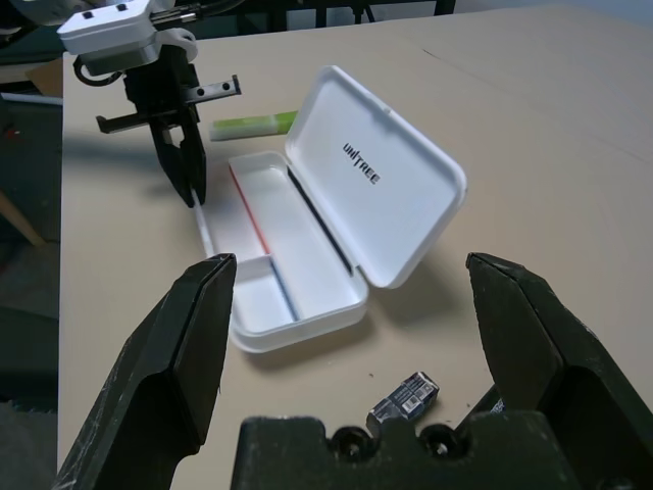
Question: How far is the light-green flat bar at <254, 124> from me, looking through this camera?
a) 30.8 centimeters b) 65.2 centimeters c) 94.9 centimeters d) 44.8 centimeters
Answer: d

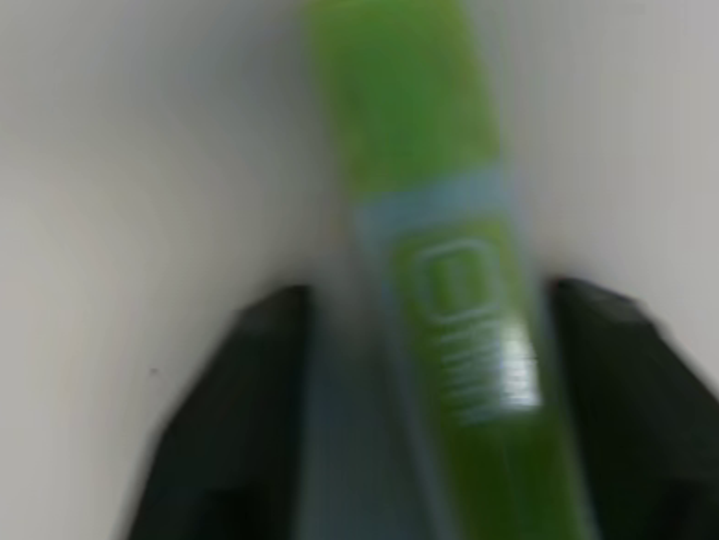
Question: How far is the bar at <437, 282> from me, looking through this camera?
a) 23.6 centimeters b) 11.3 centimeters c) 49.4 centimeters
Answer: b

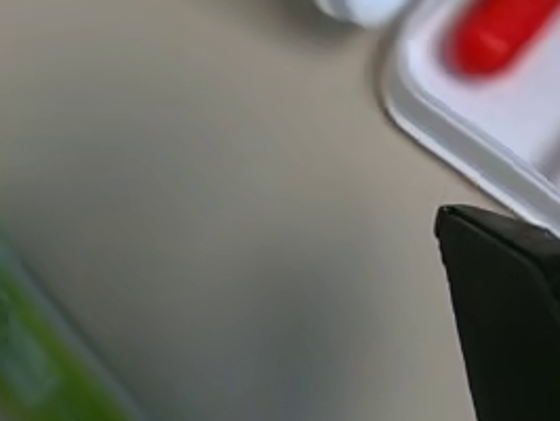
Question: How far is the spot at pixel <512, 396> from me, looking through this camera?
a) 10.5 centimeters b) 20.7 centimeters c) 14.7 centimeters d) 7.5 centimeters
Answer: a

